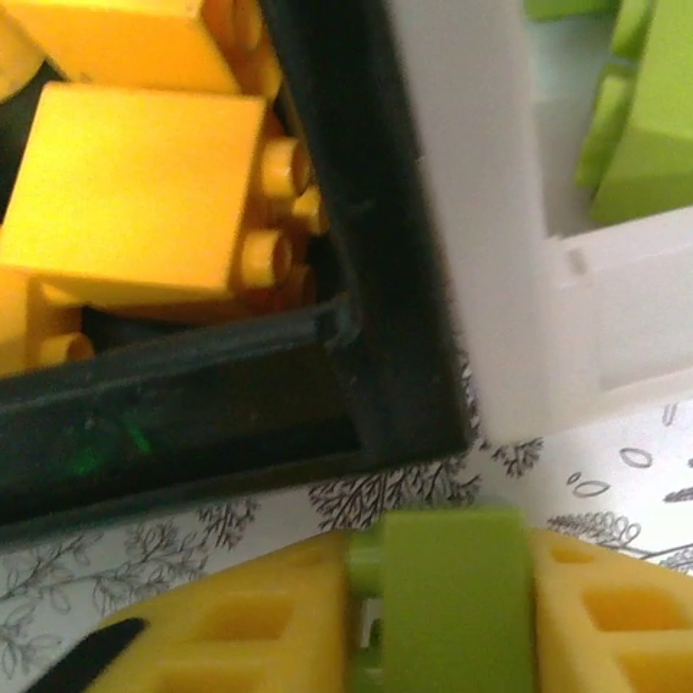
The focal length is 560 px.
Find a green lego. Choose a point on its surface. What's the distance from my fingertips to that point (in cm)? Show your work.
Where the fingertips would meet: at (438, 553), depth ~ 9.4 cm
Green lego: at (449, 571), depth ~ 7.3 cm
Ahead = object depth - fingertip depth = 7.3 - 9.4 = -2.1 cm
Right of the fingertips ~ 0.1 cm
Down from the fingertips ~ -0.5 cm
Straight-line distance = sqrt(ahead**2 + right**2 + down**2) = sqrt((-2.1)**2 + 0.1**2 + (-0.5)**2) = 2.2 cm
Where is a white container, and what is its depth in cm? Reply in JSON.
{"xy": [588, 321], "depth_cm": 6.6}
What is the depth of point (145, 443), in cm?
7.2
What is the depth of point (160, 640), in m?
0.06
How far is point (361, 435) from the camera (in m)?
0.07
